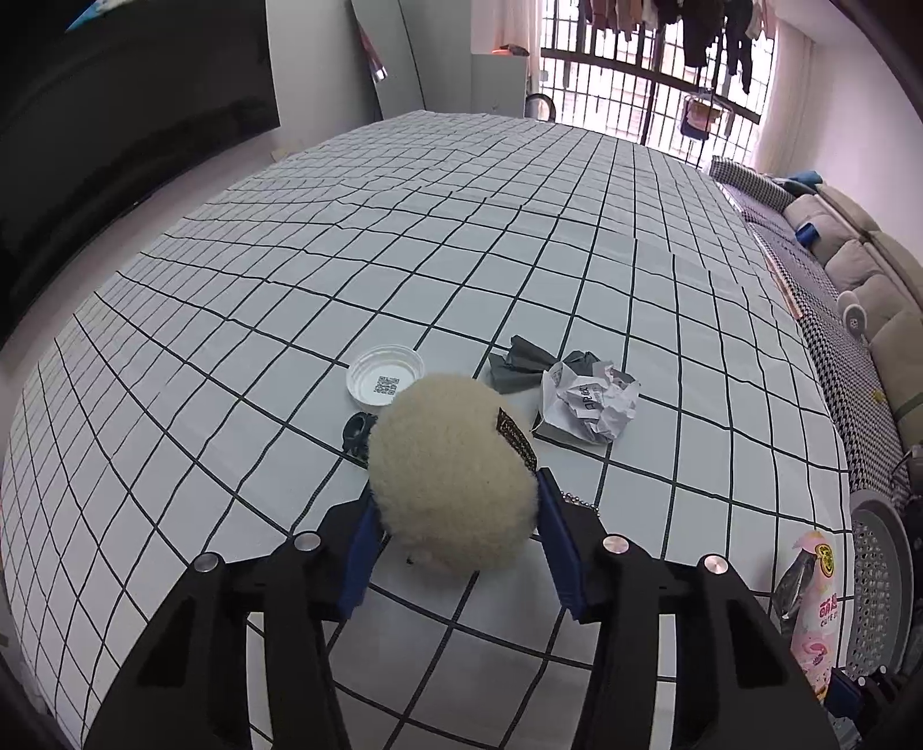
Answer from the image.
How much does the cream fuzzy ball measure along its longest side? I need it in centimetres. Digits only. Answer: 6.4
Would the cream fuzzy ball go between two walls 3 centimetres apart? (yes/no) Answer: no
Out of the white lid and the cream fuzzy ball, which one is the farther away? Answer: white lid
